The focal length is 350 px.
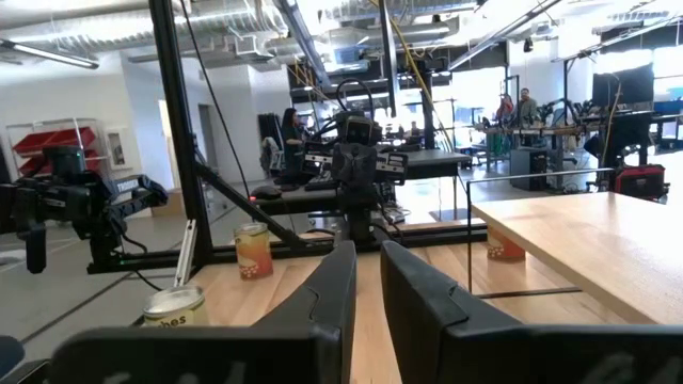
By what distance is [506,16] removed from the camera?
4.448 meters

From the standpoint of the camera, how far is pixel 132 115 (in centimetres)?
492.1

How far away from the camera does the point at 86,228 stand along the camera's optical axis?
777 millimetres

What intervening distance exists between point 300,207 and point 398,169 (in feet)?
2.076

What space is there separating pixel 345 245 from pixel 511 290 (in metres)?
0.527

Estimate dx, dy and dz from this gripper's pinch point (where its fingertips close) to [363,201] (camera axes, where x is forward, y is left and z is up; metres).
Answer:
(0.636, -0.042, 0.006)

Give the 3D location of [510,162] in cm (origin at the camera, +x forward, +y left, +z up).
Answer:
(423.1, -210.2, 39.9)

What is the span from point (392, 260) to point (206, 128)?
5084 mm

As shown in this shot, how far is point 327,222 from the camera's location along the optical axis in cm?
103.3

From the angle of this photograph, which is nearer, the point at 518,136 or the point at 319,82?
the point at 518,136

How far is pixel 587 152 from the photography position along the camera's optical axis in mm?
3489

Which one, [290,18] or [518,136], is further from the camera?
[518,136]

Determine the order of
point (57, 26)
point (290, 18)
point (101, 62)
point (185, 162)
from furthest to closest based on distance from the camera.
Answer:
point (101, 62) → point (57, 26) → point (290, 18) → point (185, 162)

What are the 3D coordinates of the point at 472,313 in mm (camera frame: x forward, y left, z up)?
(63, -24, -21)

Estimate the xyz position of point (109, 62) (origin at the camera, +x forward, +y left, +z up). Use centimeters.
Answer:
(478.7, 318.8, 184.9)

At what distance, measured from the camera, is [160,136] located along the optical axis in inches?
212.63

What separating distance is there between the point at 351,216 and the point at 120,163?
17.443 ft

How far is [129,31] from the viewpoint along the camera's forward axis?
13.992 feet

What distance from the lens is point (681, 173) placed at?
130.23 inches

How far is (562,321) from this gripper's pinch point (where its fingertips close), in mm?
458

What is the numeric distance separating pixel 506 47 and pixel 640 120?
1.969m

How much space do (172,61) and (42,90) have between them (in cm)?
560.9

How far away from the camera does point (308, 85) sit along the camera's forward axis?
4857mm

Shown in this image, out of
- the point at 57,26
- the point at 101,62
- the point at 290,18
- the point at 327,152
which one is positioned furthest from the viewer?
the point at 101,62

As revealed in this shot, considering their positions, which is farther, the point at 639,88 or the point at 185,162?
the point at 639,88

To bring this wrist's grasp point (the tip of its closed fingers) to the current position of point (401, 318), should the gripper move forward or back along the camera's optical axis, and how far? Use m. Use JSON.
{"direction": "back", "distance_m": 0.026}

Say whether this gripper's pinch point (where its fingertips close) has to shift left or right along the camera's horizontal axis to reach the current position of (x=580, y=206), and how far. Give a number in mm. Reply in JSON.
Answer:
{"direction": "right", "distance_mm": 285}
